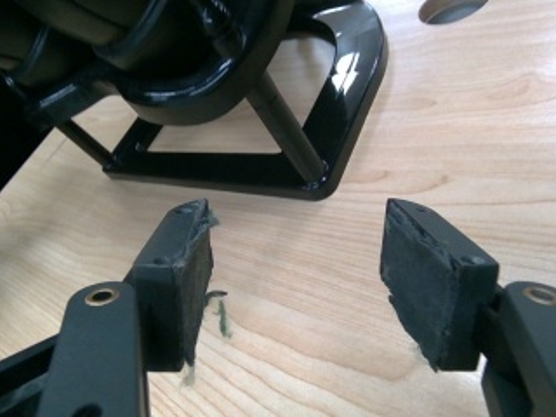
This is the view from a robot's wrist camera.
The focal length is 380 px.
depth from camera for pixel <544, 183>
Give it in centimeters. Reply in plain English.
Estimated at 18.1 centimeters.
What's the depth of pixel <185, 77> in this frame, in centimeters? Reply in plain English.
The camera is 18.4 centimeters from pixel <185, 77>.
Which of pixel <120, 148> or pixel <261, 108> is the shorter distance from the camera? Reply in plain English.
Closer: pixel <261, 108>
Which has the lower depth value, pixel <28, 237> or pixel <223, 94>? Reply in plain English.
Pixel <223, 94> is in front.
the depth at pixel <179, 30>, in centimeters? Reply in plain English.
Looks like 17.3 centimeters.
